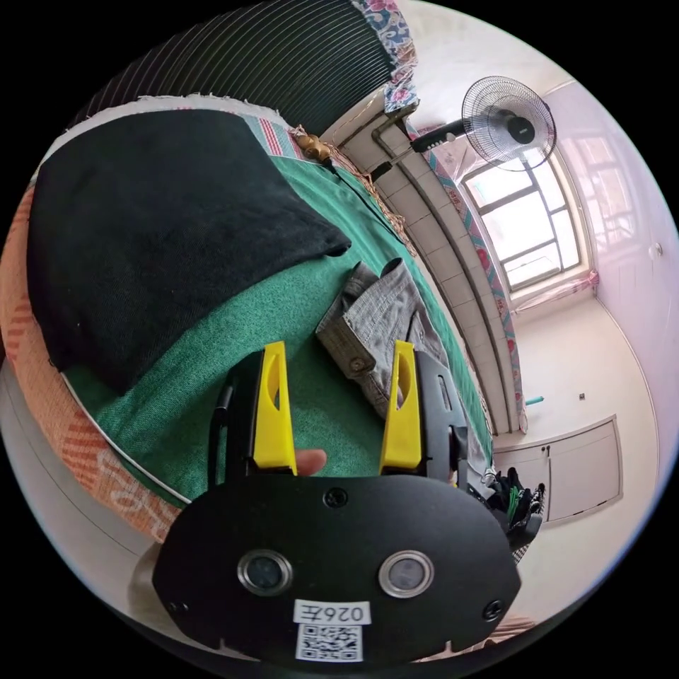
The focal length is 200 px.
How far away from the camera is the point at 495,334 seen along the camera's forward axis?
5.413 feet

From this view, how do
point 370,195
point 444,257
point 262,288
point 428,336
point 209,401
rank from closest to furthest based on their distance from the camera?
point 209,401
point 262,288
point 428,336
point 370,195
point 444,257

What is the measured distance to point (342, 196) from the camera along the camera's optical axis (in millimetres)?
522

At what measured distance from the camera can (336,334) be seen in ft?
0.816

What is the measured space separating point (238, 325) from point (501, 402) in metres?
3.129

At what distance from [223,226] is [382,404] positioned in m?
0.319

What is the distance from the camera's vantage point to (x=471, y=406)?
821mm

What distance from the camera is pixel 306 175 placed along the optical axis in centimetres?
40.7

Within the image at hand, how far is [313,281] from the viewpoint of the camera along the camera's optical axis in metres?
0.307

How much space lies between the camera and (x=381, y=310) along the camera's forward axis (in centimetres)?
31.8

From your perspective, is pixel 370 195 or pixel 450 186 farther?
pixel 450 186

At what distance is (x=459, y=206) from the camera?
1.147 meters

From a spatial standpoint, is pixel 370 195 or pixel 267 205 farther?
pixel 370 195

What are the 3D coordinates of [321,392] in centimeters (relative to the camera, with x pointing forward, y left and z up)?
(25.3, 2.5, -6.0)

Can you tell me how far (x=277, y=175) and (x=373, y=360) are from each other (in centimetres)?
40.3

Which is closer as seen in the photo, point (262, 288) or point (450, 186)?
point (262, 288)

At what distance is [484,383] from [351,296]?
8.289ft

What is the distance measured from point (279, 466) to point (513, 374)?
8.871ft

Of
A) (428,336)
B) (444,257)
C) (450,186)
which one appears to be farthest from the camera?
(444,257)

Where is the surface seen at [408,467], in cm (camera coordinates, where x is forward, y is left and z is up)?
(6.1, -2.4, -4.3)

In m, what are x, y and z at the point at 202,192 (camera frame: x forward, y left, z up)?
(0.171, 0.178, 0.197)

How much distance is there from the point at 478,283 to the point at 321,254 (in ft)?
5.690

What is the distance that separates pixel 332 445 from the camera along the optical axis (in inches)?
9.34
